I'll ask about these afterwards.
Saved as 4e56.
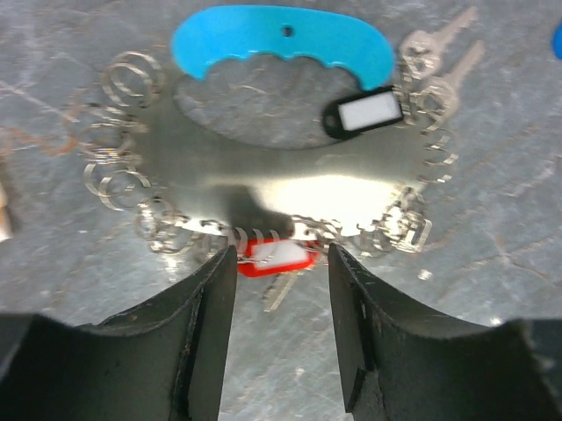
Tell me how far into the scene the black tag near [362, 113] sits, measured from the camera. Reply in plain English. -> About 193mm.
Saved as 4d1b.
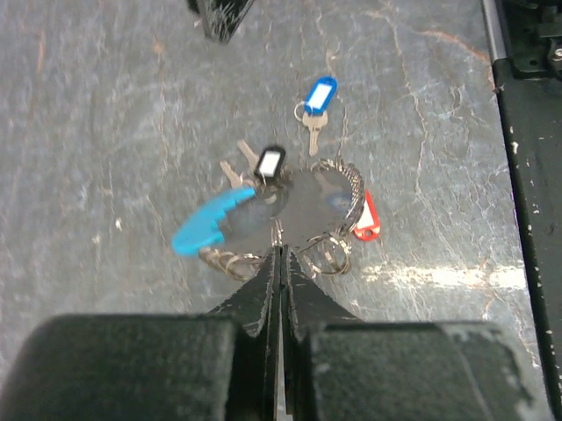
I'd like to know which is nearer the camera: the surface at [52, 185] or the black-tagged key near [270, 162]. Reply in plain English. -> The black-tagged key near [270, 162] is the nearer one.
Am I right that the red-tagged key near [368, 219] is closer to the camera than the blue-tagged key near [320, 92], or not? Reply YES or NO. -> YES
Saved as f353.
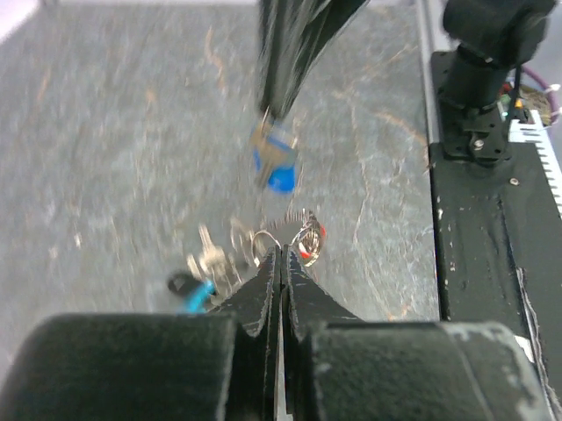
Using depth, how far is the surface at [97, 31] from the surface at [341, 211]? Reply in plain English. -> It comes to 551mm.
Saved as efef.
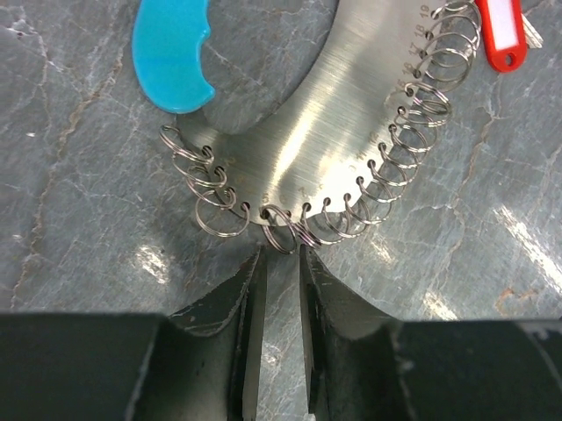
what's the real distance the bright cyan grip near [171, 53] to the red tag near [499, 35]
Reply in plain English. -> They're about 156mm apart.
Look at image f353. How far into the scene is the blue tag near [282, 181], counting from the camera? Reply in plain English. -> Roughly 173mm from the viewpoint.
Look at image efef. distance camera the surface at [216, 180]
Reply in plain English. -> The depth is 145mm.
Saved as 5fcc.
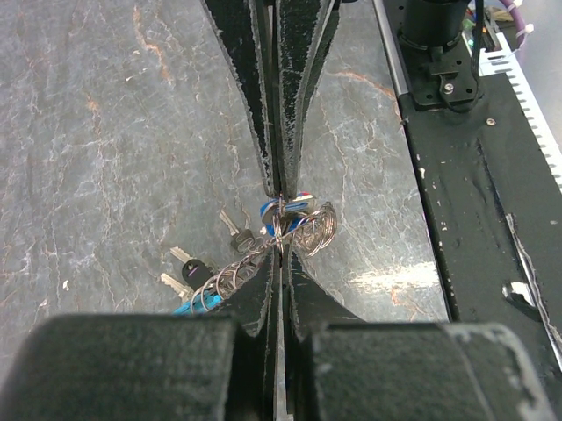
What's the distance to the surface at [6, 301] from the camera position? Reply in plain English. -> It's about 337mm away.
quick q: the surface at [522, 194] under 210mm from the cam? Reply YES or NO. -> NO
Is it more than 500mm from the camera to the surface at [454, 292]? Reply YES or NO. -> NO
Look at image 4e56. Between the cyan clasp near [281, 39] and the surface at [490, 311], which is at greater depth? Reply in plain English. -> The surface at [490, 311], by depth.
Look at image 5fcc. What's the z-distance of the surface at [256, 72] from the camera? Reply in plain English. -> Close to 99mm.
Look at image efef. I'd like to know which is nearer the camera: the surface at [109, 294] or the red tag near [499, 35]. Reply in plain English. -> The surface at [109, 294], by the look of it.
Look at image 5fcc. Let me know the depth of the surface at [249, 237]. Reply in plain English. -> I'd estimate 328mm.
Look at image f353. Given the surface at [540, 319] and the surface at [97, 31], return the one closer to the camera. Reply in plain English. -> The surface at [540, 319].
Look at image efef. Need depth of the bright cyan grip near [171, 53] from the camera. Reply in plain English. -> Around 136mm.
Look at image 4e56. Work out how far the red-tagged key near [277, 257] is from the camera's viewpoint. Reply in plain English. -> Roughly 196mm.
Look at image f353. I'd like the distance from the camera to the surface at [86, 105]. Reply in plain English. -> 472mm or so.
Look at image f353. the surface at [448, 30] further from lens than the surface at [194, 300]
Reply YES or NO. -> YES
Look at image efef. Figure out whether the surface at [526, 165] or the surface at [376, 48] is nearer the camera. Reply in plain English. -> The surface at [376, 48].
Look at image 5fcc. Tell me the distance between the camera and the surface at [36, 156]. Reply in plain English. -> Close to 410mm.
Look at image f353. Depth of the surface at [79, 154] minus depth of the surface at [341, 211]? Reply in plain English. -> Roughly 71mm farther from the camera.
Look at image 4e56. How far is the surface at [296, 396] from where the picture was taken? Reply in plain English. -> It's about 212mm away.
